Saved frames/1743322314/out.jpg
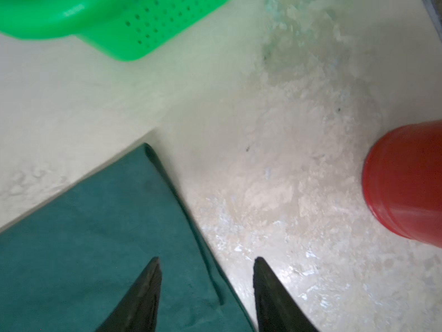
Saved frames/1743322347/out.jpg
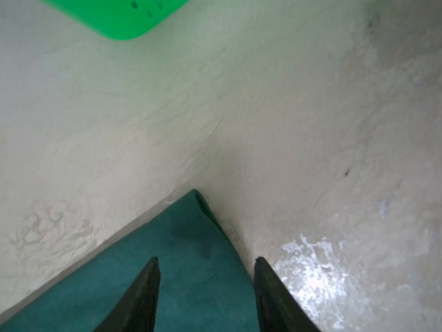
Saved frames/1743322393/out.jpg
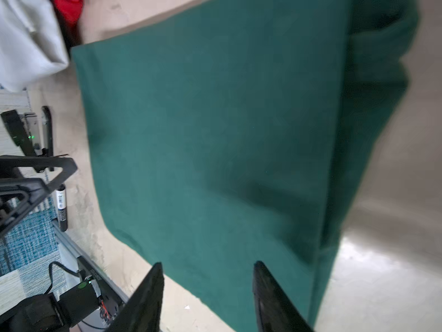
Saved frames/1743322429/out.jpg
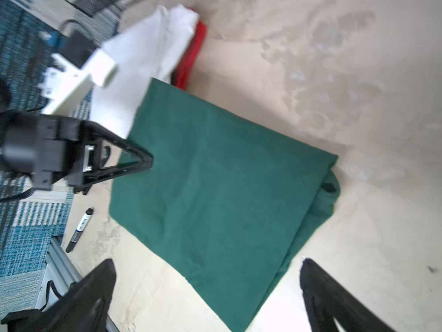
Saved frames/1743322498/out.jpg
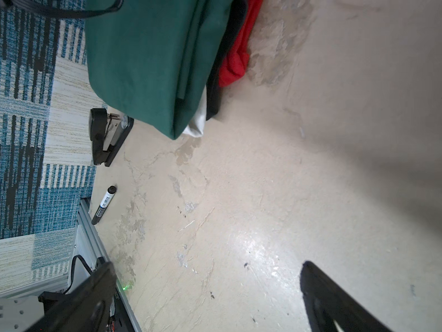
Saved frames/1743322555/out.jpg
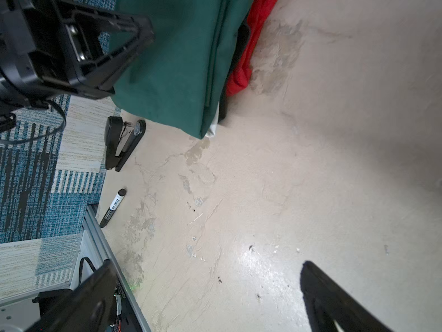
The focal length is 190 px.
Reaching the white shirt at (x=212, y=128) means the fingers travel 0.9 centimeters right, 1.8 centimeters up and 17.8 centimeters forward.
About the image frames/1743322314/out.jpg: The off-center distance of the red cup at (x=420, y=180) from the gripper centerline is 13.2 centimeters right.
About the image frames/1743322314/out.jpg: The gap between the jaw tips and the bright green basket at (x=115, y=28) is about 14.7 centimeters.
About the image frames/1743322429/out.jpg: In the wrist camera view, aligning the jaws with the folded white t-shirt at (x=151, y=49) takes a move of 9.3 centimeters left and 10.9 centimeters up.
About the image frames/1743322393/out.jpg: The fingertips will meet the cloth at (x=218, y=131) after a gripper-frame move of 0.8 centimeters right, 5.3 centimeters up and 5.2 centimeters forward.
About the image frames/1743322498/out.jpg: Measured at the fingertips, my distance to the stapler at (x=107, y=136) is 36.7 centimeters.
